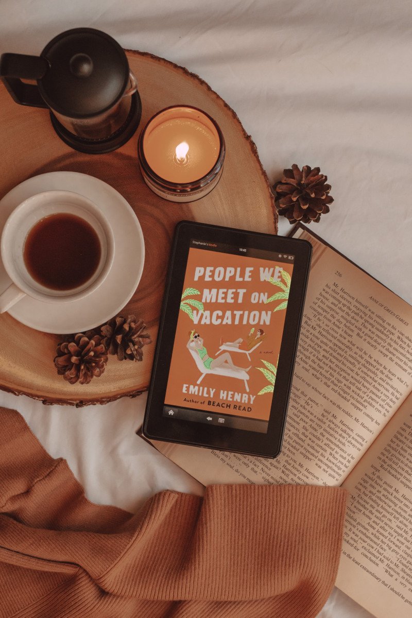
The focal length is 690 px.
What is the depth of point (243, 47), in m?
0.661
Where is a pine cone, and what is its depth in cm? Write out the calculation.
Position in the image: (303, 194)
Edges: (293, 164), (311, 220)
Apparent span = √((311 - 293)² + (220 - 164)²) = 59 px
Actual span ≈ 5.6 cm
Depth = focal length × actual span / apparent span = 690 × 5.6 / 59 = 65.5 cm
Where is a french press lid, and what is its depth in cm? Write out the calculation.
Position in the image: (83, 73)
Edges: (55, 110), (110, 36)
Apparent span = √((110 - 55)² + (110 - 36)²) = 92 px
Actual span ≈ 6.8 cm
Depth = focal length × actual span / apparent span = 690 × 6.8 / 92 = 51.0 cm
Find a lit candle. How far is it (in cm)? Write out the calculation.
Position in the image: (182, 154)
Edges: (180, 105), (182, 201)
Apparent span = √((182 - 180)² + (201 - 105)²) = 96 px
Actual span ≈ 8.2 cm
Depth = focal length × actual span / apparent span = 690 × 8.2 / 96 = 58.9 cm
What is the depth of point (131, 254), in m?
0.583
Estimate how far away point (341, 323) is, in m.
0.660
